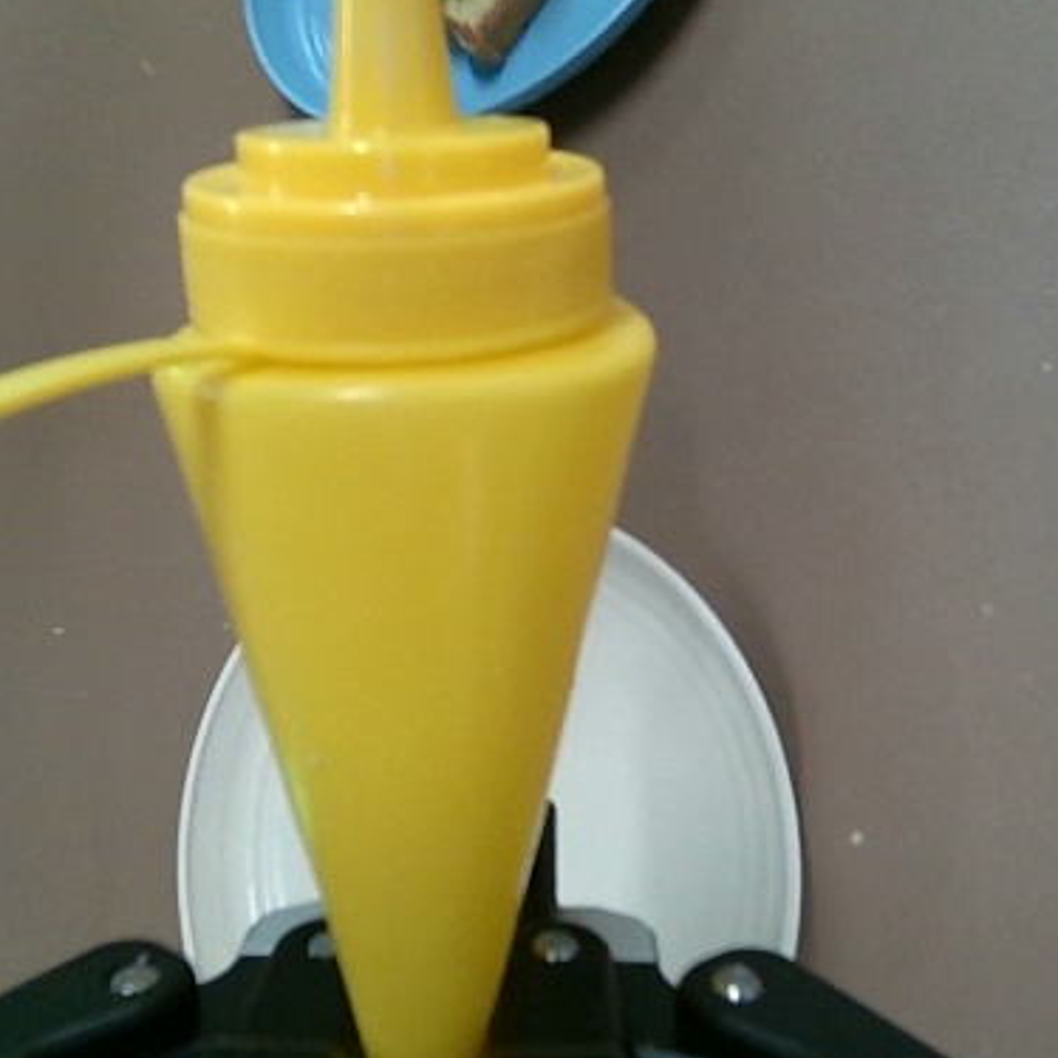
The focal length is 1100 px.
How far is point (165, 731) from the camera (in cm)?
39.6
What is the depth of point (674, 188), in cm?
35.6
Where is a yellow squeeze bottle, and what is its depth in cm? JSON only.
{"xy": [411, 456], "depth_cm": 8.9}
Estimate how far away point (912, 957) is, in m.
0.264
